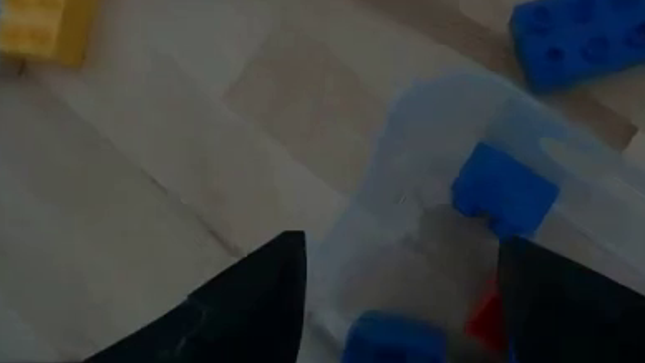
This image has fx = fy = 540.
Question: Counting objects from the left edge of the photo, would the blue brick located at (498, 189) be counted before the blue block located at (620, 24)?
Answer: Yes.

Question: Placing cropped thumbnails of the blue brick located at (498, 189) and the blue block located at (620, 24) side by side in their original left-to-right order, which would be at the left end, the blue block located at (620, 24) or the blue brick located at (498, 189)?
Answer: The blue brick.

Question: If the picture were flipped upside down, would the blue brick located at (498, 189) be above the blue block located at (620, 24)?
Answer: Yes.

